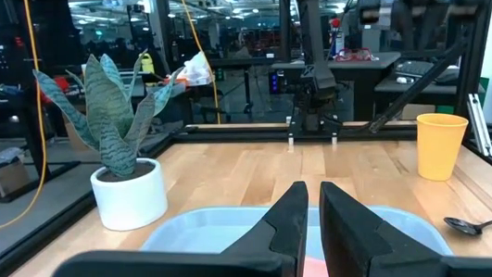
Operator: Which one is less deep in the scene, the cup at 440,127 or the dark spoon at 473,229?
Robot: The dark spoon.
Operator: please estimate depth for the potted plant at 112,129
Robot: 39.9 cm.
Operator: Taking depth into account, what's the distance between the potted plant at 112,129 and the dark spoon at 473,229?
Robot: 49.6 cm.
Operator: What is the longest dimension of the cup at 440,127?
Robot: 12.4 cm.
